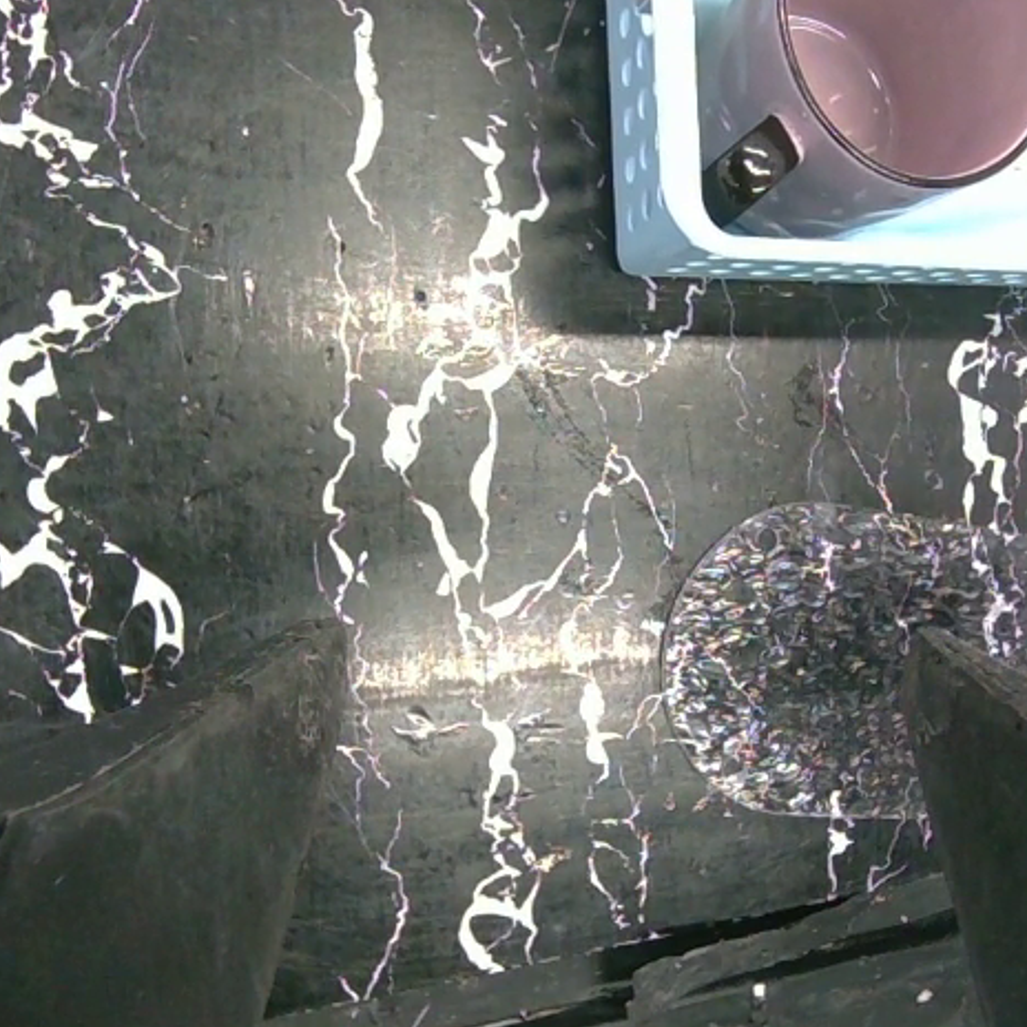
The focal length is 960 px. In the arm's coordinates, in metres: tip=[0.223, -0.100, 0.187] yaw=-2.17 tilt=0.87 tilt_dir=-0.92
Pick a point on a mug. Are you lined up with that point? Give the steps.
Mug: at (877, 94)
Where the gripper would land if lowered straight down: (444, 558)
Offset right in the picture ≈ 0.138 m
Offset up in the picture ≈ 0.152 m
Picture right, in the arm's axes = (cos(yaw), sin(yaw)) = (cos(-2.17), sin(-2.17)) = (-0.564, -0.826)
Picture up, in the arm's axes = (-sin(yaw), cos(yaw)) = (0.826, -0.564)
Move = offset right · picture right + offset up · picture up = 0.138 · (-0.564, -0.826) + 0.152 · (0.826, -0.564) = (0.048, -0.200) m
New position = tip + move = (0.223, -0.100) + (0.048, -0.200) = (0.271, -0.300) m
Length of the move = √(0.048² + (-0.200)²) = 0.206 m
Lined up (within 0.02 m)? 0.206 ≥ 0.02, so no
